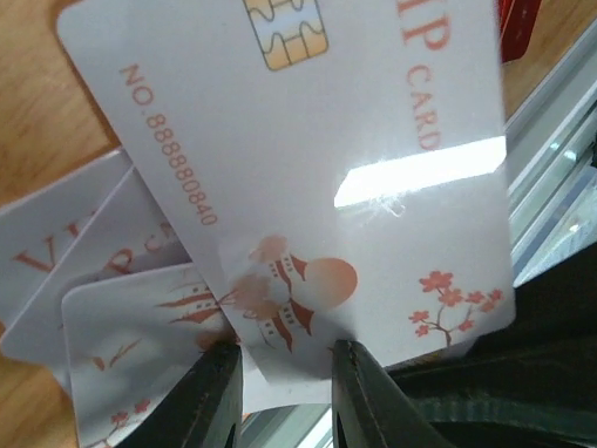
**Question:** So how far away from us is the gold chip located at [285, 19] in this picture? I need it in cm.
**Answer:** It's roughly 5.9 cm from the lens.

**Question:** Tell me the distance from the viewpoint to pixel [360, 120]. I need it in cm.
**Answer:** I'd estimate 6.9 cm.

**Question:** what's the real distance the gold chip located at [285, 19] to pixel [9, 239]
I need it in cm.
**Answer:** My estimate is 4.7 cm.

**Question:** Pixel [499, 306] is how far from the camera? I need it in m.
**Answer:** It's roughly 0.101 m from the lens.

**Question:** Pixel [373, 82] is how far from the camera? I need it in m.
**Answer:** Around 0.066 m.

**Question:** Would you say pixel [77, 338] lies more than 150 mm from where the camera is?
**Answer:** No.

